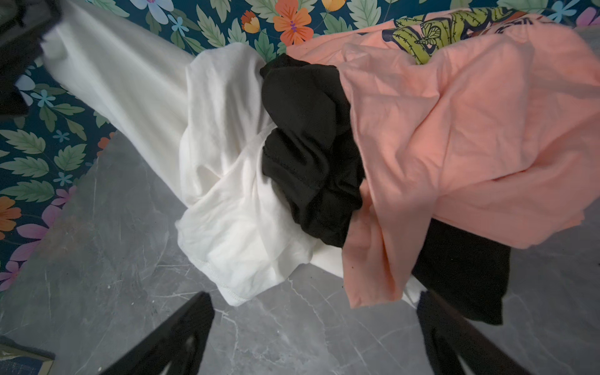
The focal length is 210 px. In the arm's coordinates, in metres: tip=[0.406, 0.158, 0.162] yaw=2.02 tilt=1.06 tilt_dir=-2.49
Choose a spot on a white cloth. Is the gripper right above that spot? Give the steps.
White cloth: at (232, 212)
Going straight down, the gripper lands at: (359, 312)
Offset right in the picture ≈ -0.086 m
Offset up in the picture ≈ 0.069 m
Picture right, in the arm's axes = (cos(yaw), sin(yaw)) = (cos(2.02), sin(2.02)) = (-0.434, 0.901)
Picture up, in the arm's axes = (-sin(yaw), cos(yaw)) = (-0.901, -0.434)
Move = offset right * picture right + offset up * picture up = -0.086 * (-0.434, 0.901) + 0.069 * (-0.901, -0.434) = (-0.025, -0.107) m
Target = tip + move = (0.406, 0.158) + (-0.025, -0.107) = (0.381, 0.051) m
Distance to move = sqrt((-0.025)^2 + (-0.107)^2) = 0.110 m
Lined up (within 0.02 m)? 0.110 >= 0.02, so no
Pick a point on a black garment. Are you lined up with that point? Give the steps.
Black garment: at (457, 253)
Going straight down, the gripper lands at: (359, 312)
Offset right in the picture ≈ 0.088 m
Offset up in the picture ≈ 0.035 m
Picture right, in the arm's axes = (cos(yaw), sin(yaw)) = (cos(2.02), sin(2.02)) = (-0.434, 0.901)
Picture up, in the arm's axes = (-sin(yaw), cos(yaw)) = (-0.901, -0.434)
Move = offset right * picture right + offset up * picture up = 0.088 * (-0.434, 0.901) + 0.035 * (-0.901, -0.434) = (-0.070, 0.064) m
Target = tip + move = (0.406, 0.158) + (-0.070, 0.064) = (0.336, 0.222) m
Distance to move = sqrt((-0.070)^2 + 0.064^2) = 0.095 m
Lined up (within 0.02 m)? 0.095 >= 0.02, so no
